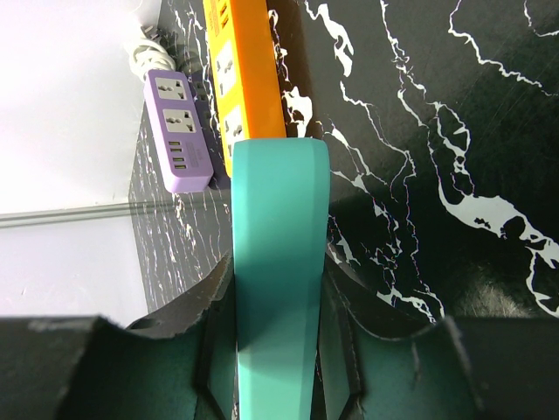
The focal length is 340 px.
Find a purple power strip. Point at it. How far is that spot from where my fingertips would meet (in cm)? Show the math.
Where the fingertips would meet: at (278, 258), depth ~ 14.9 cm
Purple power strip: at (185, 162), depth ~ 37.4 cm
Forward = object depth - fingertip depth = 37.4 - 14.9 = 22.5 cm
Right of the fingertips ~ -10.5 cm
Down from the fingertips ~ -7.6 cm
Total distance = sqrt(forward**2 + right**2 + down**2) = sqrt(22.5**2 + (-10.5)**2 + (-7.6)**2) = 26.0 cm
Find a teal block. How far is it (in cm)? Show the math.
Pixel: (280, 184)
Edge pixels: (236, 279), (320, 279)
Span in the image = 320 - 236 = 84 px
Real span ~ 2.8 cm
Depth = focal length * real span / span in the image = 340 * 2.8 / 84 = 11.3 cm
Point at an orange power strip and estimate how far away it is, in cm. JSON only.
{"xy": [239, 35], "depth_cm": 24.2}
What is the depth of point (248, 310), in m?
0.117
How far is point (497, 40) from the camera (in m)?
0.125
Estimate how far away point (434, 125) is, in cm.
15.1
